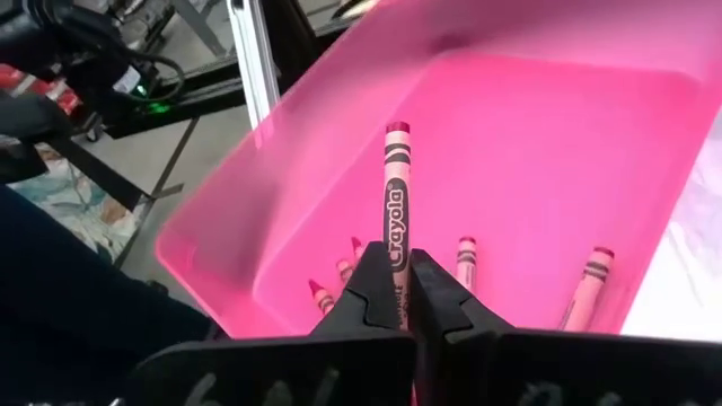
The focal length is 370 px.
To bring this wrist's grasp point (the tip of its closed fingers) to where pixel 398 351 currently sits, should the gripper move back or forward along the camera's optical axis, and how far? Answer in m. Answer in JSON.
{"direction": "back", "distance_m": 0.073}

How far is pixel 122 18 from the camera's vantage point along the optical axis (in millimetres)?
2634

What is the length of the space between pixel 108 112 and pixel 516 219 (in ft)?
1.40

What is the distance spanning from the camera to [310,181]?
250mm

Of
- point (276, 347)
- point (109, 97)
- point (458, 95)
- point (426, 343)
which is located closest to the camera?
point (276, 347)

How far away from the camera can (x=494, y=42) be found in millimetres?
259

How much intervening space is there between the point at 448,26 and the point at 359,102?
3.32 inches

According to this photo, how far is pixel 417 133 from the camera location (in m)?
0.25

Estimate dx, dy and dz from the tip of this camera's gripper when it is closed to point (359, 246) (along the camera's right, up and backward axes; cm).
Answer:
(-1.3, -0.7, -10.9)

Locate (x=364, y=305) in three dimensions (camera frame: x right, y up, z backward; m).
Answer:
(0.000, -0.019, -0.069)

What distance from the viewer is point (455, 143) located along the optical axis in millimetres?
235

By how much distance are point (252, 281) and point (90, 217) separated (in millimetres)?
1781

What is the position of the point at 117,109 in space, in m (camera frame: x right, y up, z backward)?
(-0.268, 0.103, -0.399)

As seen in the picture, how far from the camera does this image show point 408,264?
93mm

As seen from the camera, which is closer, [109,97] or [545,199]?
[545,199]

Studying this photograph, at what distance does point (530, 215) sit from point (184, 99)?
360mm

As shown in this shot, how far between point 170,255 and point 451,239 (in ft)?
0.47

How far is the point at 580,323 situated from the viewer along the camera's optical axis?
14.8cm

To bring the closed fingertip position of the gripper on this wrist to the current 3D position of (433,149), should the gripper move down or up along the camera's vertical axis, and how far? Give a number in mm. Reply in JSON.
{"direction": "up", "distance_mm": 54}

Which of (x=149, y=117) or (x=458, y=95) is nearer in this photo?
(x=458, y=95)

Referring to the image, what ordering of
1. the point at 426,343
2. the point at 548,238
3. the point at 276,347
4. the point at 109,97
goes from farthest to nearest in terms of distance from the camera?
1. the point at 109,97
2. the point at 548,238
3. the point at 426,343
4. the point at 276,347

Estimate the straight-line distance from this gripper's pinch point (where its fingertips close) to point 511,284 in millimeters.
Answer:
90

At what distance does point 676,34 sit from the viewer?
0.19 meters

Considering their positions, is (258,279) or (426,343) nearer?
(426,343)

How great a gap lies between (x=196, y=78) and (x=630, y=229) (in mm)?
408

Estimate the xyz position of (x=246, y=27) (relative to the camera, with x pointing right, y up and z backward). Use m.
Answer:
(-0.084, 0.127, -0.263)

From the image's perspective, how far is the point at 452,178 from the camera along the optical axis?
22.1 centimetres
